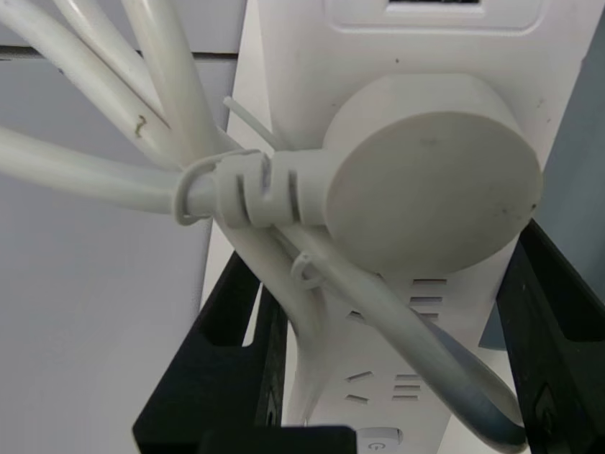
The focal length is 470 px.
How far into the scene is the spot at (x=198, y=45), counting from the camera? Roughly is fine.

Somewhere near 0.22 m.

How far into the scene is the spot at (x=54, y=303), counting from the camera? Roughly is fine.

Somewhere near 0.23 m.

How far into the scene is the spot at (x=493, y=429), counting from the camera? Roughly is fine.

Somewhere near 0.09 m.

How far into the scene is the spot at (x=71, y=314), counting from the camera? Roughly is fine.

Somewhere near 0.24 m.

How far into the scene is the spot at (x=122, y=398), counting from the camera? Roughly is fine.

Somewhere near 0.30 m.

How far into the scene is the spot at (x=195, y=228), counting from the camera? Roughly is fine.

Somewhere near 0.28 m.

